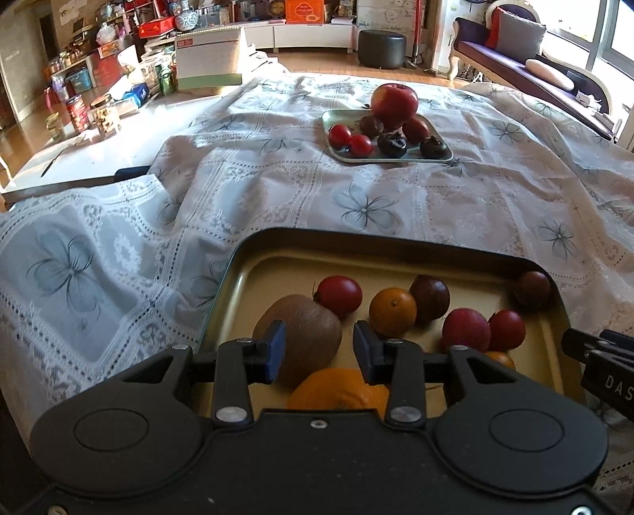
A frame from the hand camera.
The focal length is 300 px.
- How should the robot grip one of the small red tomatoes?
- Gently, with light, even pressure.
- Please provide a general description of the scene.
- A black gripper is positioned over a gold-coloured tray of assorted produce on a table covered with a patterned, light-coloured cloth. A smaller plate holding more produce sits further back. Beyond the table, a room with a dark sofa, a round black stool and various household items is visible.
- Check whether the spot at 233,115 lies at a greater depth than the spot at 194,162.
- Yes.
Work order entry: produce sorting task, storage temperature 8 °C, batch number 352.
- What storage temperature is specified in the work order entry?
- The specified storage temperature is 8 °C.
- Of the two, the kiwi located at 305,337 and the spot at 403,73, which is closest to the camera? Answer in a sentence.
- Of the kiwi located at 305,337 and the spot at 403,73, the camera is closer to the kiwi located at 305,337.
